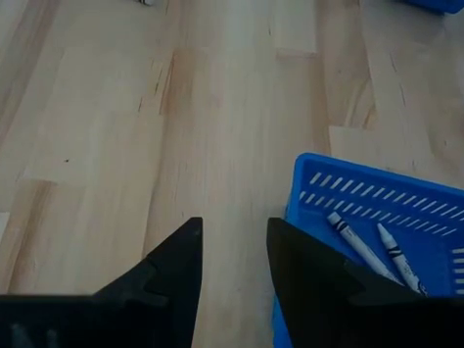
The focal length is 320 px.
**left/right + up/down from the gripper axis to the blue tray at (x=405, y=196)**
11.5 cm to the right / 2.4 cm down

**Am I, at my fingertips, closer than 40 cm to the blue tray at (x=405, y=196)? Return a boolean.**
true

